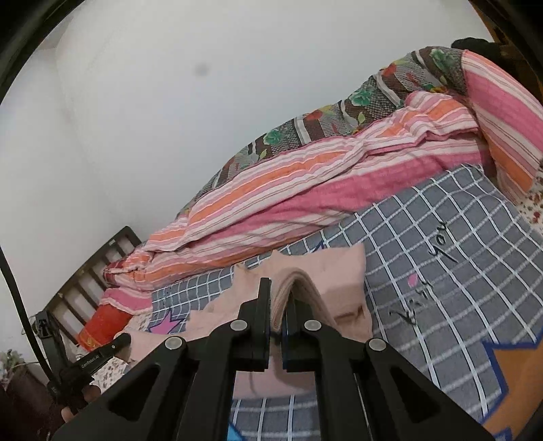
Estimate the camera's range to pixel x=260, y=257. Give it in inches. A rough figure will do. Format: JSON
=> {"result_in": 20}
quick q: pixel x=116, y=211 farther from cam than pixel x=284, y=253? Format: JSON
=> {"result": true}
Depth estimate for pixel x=349, y=123, please. Give it in inches. A rough figure will do. Format: JSON
=> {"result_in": 18}
Tell me if pixel x=208, y=162 is nearer to the camera than 49 inches. Format: JSON
=> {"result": true}
distance camera pixel x=291, y=313
Give it in inches. A rough figure will do. Format: JSON
=> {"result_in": 3}
Distance of pixel x=300, y=149 from the lens? Give it in inches. A rough figure will do. Format: JSON
=> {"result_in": 20}
Calculate the distance from pixel x=291, y=313 to pixel x=116, y=211. Give it in inches. A rough figure will do. Format: JSON
=> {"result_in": 58}
Please compute the straight-line distance between pixel x=260, y=257 and pixel x=208, y=162. Give it in inches. A rough figure will do. Format: JSON
=> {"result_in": 19}
